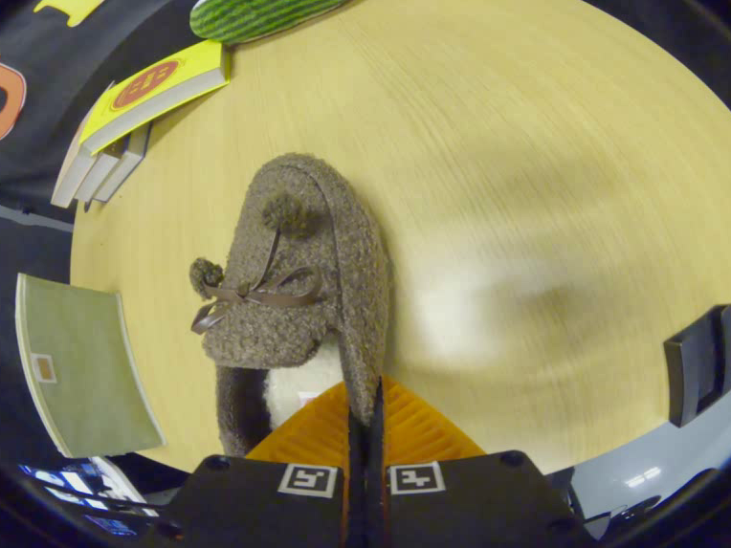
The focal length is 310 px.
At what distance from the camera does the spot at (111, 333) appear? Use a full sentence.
The spot at (111, 333) lies at roughly 31.3 cm from the camera.

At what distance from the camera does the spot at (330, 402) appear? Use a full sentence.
The spot at (330, 402) lies at roughly 11.9 cm from the camera.

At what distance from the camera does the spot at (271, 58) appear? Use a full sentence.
The spot at (271, 58) lies at roughly 30.6 cm from the camera.

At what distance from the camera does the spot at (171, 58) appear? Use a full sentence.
The spot at (171, 58) lies at roughly 31.7 cm from the camera.

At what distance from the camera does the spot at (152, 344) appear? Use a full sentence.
The spot at (152, 344) lies at roughly 29.7 cm from the camera.

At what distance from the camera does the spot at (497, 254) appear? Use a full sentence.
The spot at (497, 254) lies at roughly 16.2 cm from the camera.

